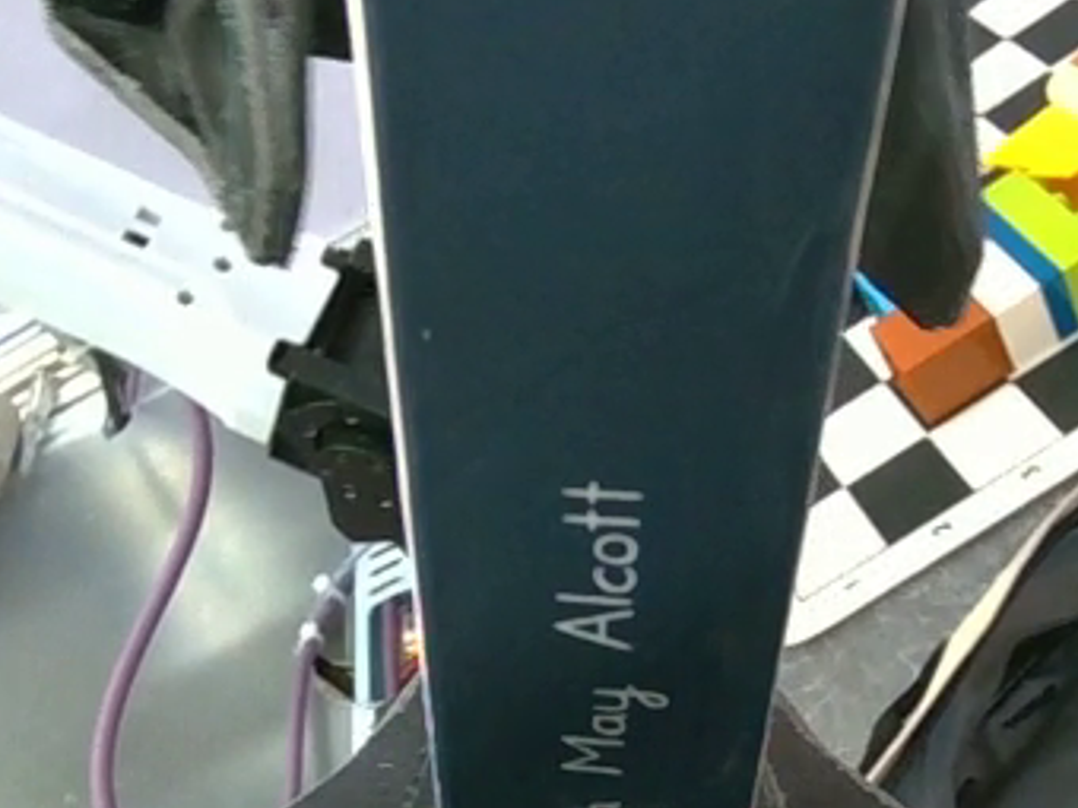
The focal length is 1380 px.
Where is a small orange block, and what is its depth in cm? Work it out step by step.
Location: (946, 362)
Opposite edges: (894, 376), (997, 334)
Apparent size = sqrt((997 - 894)**2 + (376 - 334)**2) = 111 px
True size ~ 4.0 cm
Depth = focal length * true size / apparent size = 1380 * 4.0 / 111 = 49.7 cm
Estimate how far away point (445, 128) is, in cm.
6.5
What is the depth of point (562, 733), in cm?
9.1
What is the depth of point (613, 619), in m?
0.09
